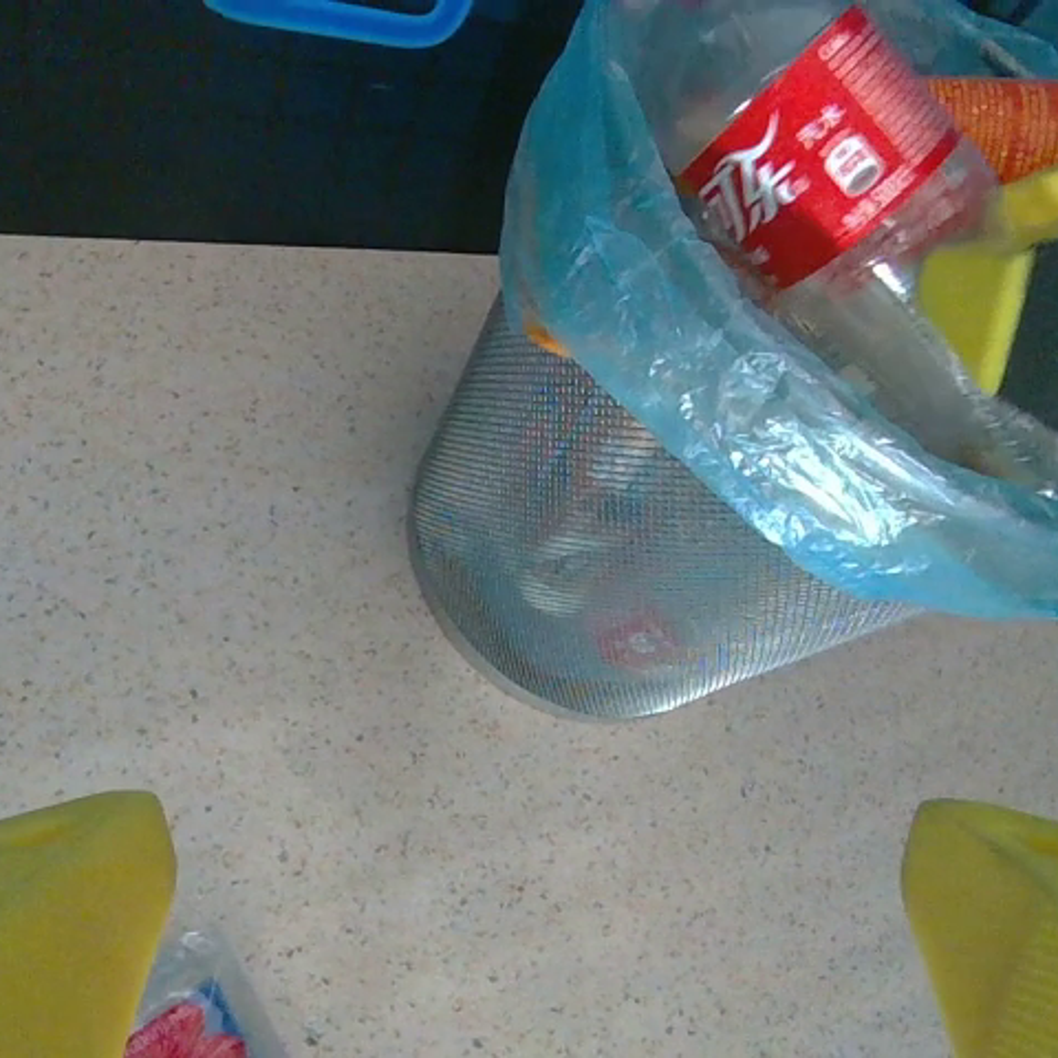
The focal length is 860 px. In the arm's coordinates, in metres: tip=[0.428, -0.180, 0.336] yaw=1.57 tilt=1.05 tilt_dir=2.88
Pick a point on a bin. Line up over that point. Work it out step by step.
Bin: at (583, 571)
Where the gripper would land: (217, 965)
Error right in the picture: about 0.089 m
Error up in the picture: about 0.125 m
Picture right, in the arm's axes = (cos(yaw), sin(yaw)) = (cos(1.57), sin(1.57)) = (0.001, 1.000)
Picture up, in the arm's axes = (-sin(yaw), cos(yaw)) = (-1.000, 0.001)
Move = error right * picture right + error up * picture up = 0.089 * (0.001, 1.000) + 0.125 * (-1.000, 0.001) = (-0.125, 0.089) m
New position = tip + move = (0.428, -0.180) + (-0.125, 0.089) = (0.303, -0.091) m
Distance to move = sqrt((-0.125)^2 + 0.089^2) = 0.153 m
Lined up already (within 0.02 m)? 0.153 >= 0.02, so no
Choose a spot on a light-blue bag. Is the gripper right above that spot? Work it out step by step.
Light-blue bag: at (607, 265)
Where the gripper would land: (217, 965)
Error right in the picture: about 0.035 m
Error up in the picture: about 0.140 m
Picture right, in the arm's axes = (cos(yaw), sin(yaw)) = (cos(1.57), sin(1.57)) = (0.001, 1.000)
Picture up, in the arm's axes = (-sin(yaw), cos(yaw)) = (-1.000, 0.001)
Move = error right * picture right + error up * picture up = 0.035 * (0.001, 1.000) + 0.140 * (-1.000, 0.001) = (-0.140, 0.035) m
New position = tip + move = (0.428, -0.180) + (-0.140, 0.035) = (0.288, -0.145) m
Distance to move = sqrt((-0.140)^2 + 0.035^2) = 0.144 m
Lined up (within 0.02 m)? 0.144 >= 0.02, so no
